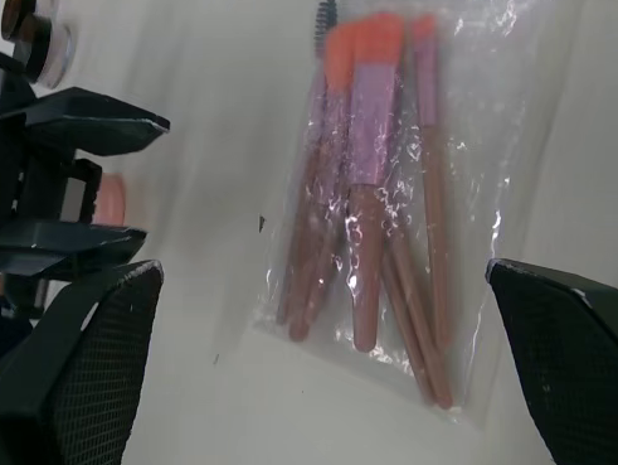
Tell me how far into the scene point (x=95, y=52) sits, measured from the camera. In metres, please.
Roughly 0.346 metres from the viewpoint.

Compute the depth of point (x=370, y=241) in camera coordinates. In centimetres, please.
It's 16.1 centimetres away.

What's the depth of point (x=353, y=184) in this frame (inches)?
Looks like 6.6 inches.

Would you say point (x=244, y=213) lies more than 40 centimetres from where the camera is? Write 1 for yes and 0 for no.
0

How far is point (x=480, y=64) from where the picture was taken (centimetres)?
About 14.4 centimetres from the camera.

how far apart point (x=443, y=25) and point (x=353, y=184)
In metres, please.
It's about 0.056 metres.

